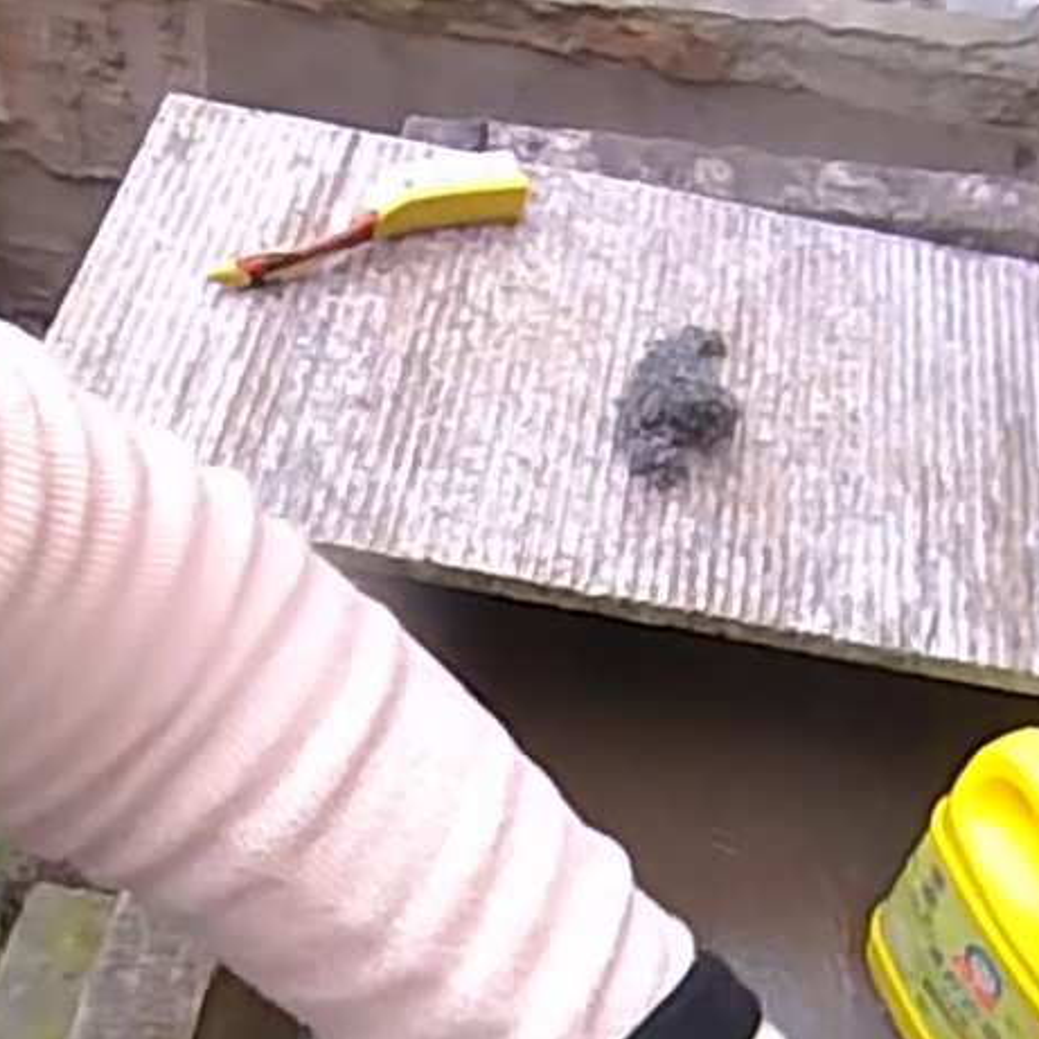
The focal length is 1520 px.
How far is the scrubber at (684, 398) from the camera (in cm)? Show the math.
Endpoints: (676, 330), (676, 485)
Physical span ~ 7.7 cm
Span in the image = 485 - 330 = 155 px
Depth = focal length * physical span / span in the image = 1520 * 7.7 / 155 = 75.5 cm
